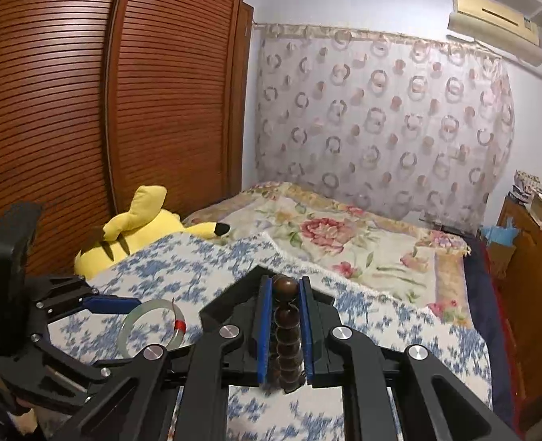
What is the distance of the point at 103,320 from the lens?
298 mm

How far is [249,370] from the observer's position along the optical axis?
6.3cm

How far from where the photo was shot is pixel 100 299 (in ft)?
0.58

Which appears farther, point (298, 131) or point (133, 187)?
point (298, 131)

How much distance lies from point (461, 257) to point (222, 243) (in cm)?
113.9

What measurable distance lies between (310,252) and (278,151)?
149.3 centimetres

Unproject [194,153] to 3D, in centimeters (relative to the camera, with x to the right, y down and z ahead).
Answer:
(-38.5, -33.8, 117.2)

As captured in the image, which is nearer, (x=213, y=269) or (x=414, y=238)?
(x=213, y=269)

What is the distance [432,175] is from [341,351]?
2.08 m

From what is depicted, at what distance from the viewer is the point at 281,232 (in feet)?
3.68

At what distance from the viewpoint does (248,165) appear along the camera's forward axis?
242.2 centimetres

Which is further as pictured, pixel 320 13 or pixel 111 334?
pixel 320 13

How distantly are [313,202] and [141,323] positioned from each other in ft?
4.03

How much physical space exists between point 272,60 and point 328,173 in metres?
1.19

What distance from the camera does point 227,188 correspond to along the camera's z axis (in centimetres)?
150.5

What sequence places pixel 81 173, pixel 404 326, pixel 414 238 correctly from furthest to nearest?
1. pixel 414 238
2. pixel 81 173
3. pixel 404 326

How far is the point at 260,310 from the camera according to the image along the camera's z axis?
9.1cm

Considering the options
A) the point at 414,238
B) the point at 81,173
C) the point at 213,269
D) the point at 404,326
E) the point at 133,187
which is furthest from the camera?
the point at 414,238

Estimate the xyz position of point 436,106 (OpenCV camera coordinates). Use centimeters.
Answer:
(126.5, -89.6, 145.0)

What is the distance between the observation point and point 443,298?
0.73 meters

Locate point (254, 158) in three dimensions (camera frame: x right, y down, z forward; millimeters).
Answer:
(-172, -623, 2428)

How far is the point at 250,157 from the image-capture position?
240.4 cm

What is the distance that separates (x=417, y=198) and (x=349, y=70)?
3.953 feet
